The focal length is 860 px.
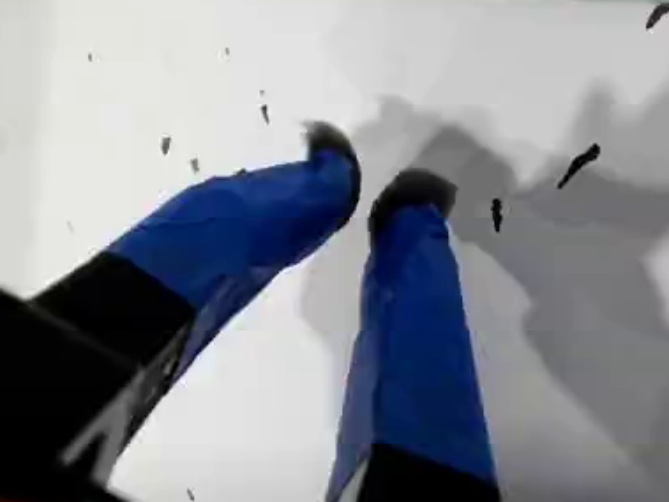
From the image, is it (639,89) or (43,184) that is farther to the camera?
(43,184)

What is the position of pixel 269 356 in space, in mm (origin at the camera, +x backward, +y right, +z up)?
(-213, -16, -26)

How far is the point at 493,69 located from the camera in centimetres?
16.7

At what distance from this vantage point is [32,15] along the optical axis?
0.222 m

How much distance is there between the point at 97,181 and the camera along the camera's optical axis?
0.733 feet

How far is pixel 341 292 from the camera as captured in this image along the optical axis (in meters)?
0.198

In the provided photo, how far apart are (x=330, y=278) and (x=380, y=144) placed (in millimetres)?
35

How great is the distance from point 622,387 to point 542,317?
21 millimetres

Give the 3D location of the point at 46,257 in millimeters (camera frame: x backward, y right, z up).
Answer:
(-238, -77, -2)

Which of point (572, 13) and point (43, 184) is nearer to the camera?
point (572, 13)

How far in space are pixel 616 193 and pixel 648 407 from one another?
0.043 meters

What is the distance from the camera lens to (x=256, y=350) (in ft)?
0.705

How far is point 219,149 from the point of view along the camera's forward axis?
7.95 inches

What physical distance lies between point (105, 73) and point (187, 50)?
0.026 meters

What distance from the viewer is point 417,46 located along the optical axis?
0.568 ft

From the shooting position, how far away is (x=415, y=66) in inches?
6.86

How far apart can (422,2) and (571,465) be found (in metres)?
0.099

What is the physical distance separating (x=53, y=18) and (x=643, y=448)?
0.169 metres

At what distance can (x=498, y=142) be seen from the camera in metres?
0.169

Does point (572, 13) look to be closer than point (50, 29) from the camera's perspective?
Yes

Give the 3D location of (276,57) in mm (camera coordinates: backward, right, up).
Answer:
(-189, -12, 42)
